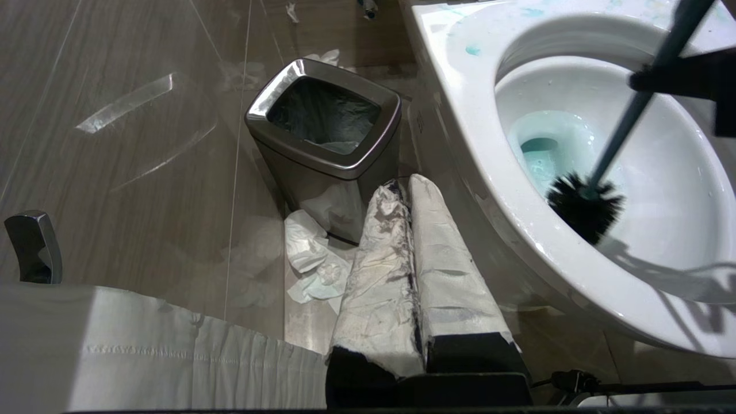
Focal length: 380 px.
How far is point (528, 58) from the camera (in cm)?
53.3
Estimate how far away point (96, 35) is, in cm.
28.7
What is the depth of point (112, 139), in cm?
29.0
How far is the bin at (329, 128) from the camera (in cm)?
74.4
